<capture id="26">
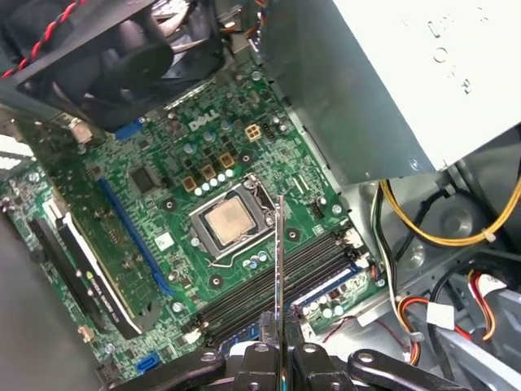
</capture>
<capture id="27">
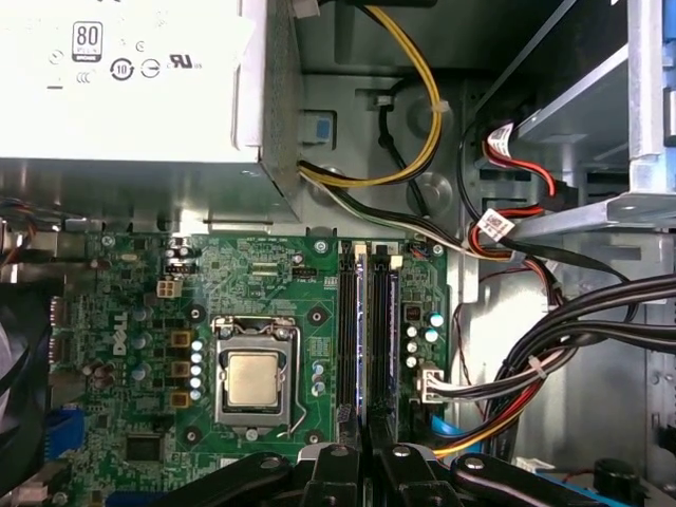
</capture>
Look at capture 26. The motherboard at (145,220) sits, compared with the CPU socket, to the left in the photo.
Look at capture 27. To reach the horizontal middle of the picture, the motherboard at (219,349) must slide right.
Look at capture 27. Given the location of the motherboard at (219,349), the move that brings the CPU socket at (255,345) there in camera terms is 0.022 meters to the left, 0.002 meters down and 0.000 meters back.
